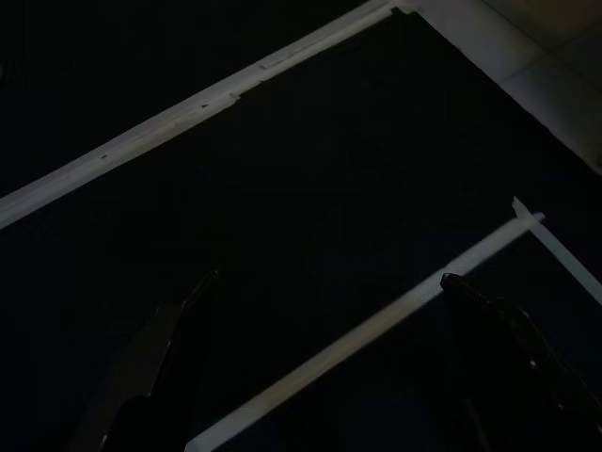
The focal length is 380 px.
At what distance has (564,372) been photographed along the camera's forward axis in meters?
0.070

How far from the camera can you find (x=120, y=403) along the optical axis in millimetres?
63

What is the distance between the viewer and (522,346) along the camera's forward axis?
0.246ft

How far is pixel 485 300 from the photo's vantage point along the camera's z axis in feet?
0.289
